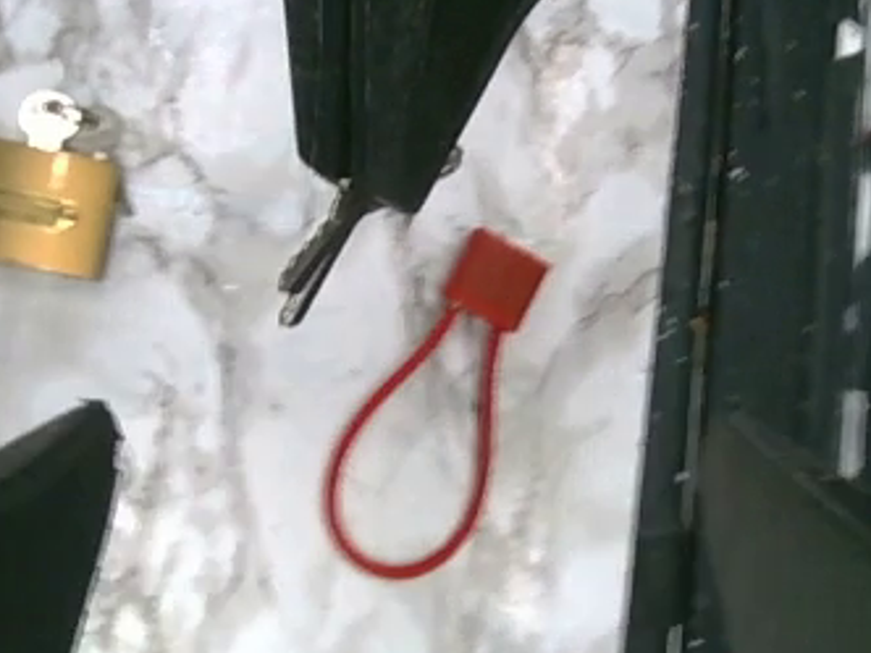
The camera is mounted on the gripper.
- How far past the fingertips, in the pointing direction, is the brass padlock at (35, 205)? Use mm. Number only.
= 189
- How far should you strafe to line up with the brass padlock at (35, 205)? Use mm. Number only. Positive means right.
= -147
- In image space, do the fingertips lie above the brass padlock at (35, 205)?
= no
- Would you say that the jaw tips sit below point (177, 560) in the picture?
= no
